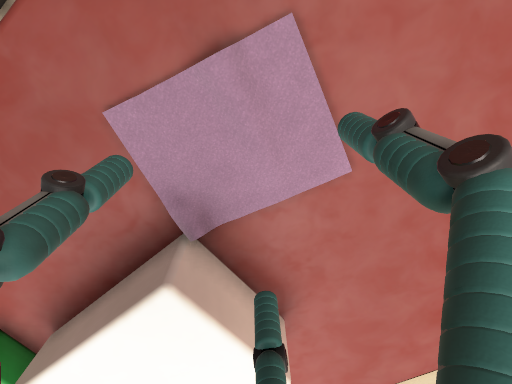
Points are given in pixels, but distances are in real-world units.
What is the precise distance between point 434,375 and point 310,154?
15.84 inches

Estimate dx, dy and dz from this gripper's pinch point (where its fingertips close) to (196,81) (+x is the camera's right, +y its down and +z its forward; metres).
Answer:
(-0.045, -0.104, 0.080)

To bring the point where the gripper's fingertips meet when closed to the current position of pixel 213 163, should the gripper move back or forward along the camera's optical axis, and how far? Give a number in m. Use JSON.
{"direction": "forward", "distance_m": 0.113}

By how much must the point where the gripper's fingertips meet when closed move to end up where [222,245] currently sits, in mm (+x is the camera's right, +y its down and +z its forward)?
(-32, 52, 160)

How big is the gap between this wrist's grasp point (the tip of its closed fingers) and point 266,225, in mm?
153

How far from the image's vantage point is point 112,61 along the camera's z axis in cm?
24.6

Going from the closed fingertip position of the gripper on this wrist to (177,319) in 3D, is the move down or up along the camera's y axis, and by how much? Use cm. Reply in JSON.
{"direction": "down", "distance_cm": 10.3}

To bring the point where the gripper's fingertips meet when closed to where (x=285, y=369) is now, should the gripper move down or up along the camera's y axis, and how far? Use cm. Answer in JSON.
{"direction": "down", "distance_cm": 8.8}

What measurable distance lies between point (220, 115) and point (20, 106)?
0.182 meters

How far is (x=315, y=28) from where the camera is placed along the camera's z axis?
9.29 inches

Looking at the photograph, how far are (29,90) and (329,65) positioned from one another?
0.266 metres

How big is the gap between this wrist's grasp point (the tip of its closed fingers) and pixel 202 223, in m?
0.140

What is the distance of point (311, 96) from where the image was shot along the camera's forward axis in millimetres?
254

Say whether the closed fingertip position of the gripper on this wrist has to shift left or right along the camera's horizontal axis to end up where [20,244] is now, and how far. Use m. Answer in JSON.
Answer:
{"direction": "left", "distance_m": 0.062}

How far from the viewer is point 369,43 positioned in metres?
0.241

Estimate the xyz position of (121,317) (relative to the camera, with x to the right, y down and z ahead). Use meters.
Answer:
(-0.119, 0.111, 0.254)

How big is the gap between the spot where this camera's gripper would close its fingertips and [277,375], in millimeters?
88

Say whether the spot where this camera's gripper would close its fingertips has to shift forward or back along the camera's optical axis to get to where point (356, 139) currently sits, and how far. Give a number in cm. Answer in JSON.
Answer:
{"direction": "back", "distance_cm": 4.6}

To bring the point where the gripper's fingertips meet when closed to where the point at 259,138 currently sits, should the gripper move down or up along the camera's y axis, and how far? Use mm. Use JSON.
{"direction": "up", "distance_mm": 58}

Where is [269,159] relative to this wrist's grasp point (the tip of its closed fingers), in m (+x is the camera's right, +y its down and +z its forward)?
(0.019, -0.040, 0.108)
